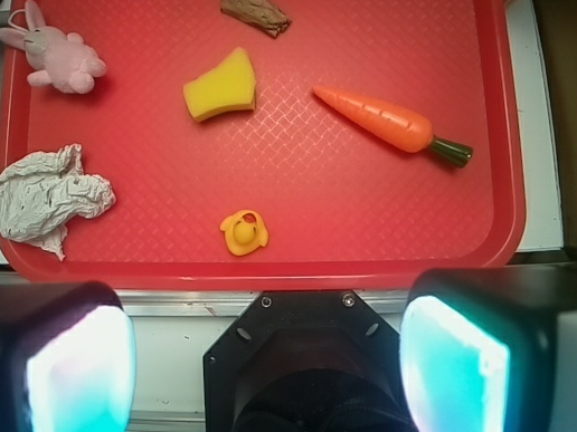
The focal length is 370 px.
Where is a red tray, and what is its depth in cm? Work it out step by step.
Location: (252, 267)
Edge pixels: (2, 107), (514, 101)
Size in pixels = √((514 − 2)² + (107 − 101)²) = 512 px
True size ≈ 45.7 cm
Depth = focal length × true size / size in pixels = 370 × 45.7 / 512 = 33.0 cm
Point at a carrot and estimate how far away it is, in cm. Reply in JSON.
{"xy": [378, 121], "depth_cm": 30.5}
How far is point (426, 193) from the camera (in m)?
0.320
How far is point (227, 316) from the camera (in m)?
0.318
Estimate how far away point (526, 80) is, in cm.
32.8
